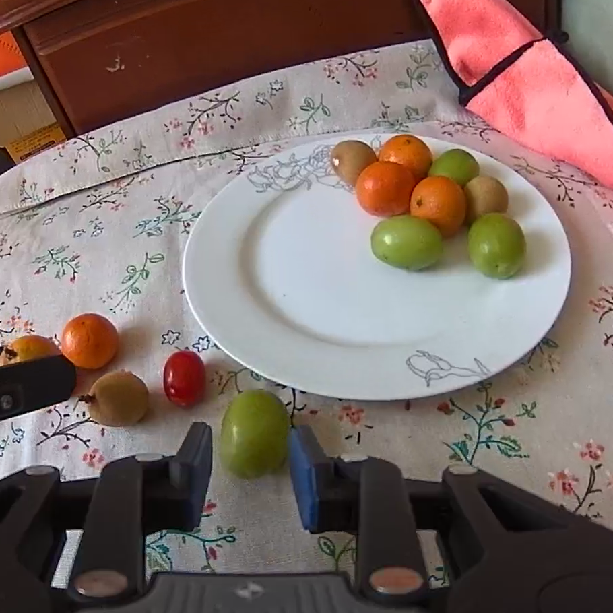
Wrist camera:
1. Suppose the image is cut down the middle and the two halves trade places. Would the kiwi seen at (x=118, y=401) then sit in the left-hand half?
no
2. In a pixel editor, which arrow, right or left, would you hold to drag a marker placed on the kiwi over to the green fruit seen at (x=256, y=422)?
right
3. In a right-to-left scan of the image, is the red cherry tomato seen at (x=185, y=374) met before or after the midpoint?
after
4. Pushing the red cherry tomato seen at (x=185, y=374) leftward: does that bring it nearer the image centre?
no
